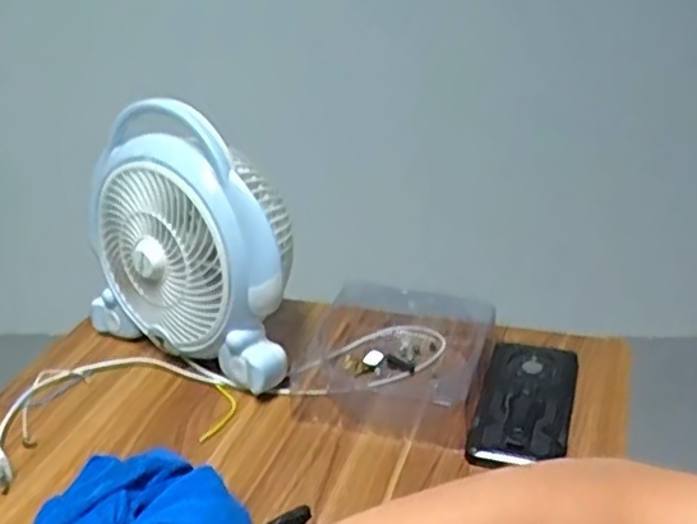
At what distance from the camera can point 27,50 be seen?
68.16 inches

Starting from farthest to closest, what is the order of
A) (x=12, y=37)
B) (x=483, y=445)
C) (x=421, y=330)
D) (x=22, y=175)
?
1. (x=22, y=175)
2. (x=12, y=37)
3. (x=421, y=330)
4. (x=483, y=445)

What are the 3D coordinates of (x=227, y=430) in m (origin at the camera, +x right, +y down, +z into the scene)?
(-0.111, 0.154, 0.684)

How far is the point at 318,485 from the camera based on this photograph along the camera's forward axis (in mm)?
632

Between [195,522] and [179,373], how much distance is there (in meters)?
0.282

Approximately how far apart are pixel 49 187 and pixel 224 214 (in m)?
1.428

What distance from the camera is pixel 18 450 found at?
675 millimetres

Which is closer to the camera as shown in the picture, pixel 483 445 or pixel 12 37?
pixel 483 445

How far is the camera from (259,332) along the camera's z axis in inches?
28.15

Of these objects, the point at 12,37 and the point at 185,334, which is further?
the point at 12,37

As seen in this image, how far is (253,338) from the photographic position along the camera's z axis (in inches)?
28.03

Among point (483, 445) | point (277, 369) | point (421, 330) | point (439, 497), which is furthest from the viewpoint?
point (421, 330)

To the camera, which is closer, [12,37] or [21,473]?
[21,473]

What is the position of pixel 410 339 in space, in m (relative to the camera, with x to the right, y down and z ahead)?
(0.064, 0.080, 0.775)

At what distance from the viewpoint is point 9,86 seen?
1.803 metres

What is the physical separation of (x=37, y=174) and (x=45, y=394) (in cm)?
133.3

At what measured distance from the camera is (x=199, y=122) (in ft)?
2.245

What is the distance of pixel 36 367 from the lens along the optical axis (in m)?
0.834

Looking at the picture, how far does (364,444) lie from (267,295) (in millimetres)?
161

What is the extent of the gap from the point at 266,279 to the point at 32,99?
1360 millimetres

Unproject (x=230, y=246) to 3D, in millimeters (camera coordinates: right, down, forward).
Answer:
(-109, -15, 685)

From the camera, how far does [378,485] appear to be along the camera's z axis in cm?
62.4

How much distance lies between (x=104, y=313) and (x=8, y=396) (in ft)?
0.429
